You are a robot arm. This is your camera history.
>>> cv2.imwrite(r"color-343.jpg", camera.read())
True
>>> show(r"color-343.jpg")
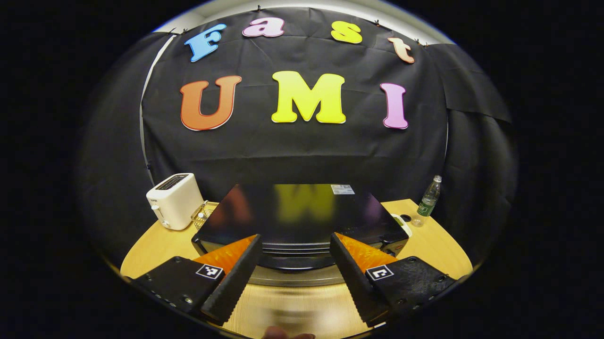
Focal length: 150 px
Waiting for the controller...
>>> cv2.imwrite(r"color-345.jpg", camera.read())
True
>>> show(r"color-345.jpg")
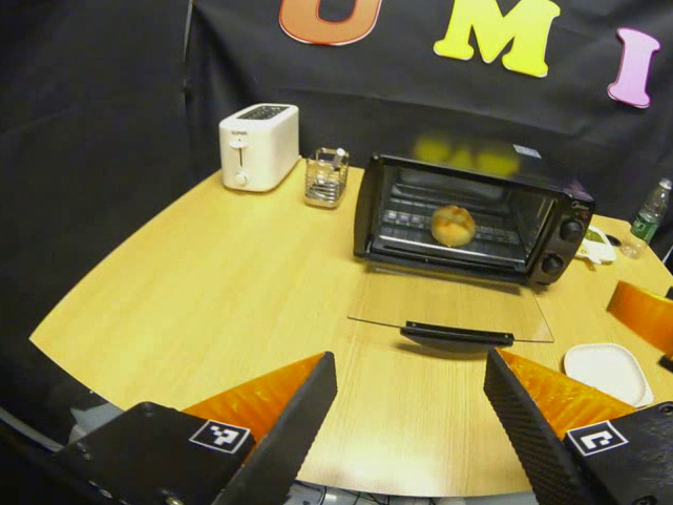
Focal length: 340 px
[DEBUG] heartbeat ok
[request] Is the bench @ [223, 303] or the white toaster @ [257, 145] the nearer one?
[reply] The bench.
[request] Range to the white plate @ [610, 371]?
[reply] 32.1 cm.
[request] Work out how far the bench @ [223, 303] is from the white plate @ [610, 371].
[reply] 54.6 cm.
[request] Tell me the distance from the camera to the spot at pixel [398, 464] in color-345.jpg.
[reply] 26.8 cm.
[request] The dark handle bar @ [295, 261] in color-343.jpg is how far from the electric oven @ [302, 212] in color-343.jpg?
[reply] 9.4 cm.
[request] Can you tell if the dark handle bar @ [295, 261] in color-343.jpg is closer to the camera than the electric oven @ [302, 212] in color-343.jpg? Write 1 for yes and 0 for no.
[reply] 1
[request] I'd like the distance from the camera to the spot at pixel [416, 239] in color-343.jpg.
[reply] 31.2 cm.
